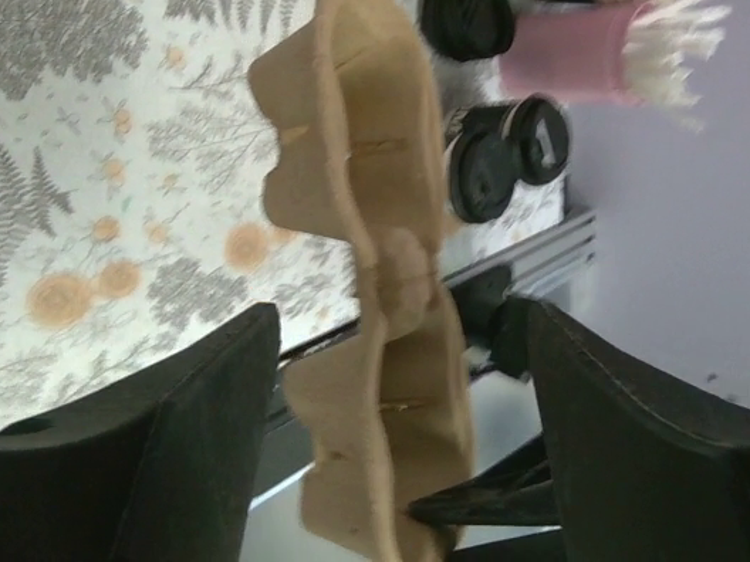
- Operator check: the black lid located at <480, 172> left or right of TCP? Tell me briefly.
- That's right.
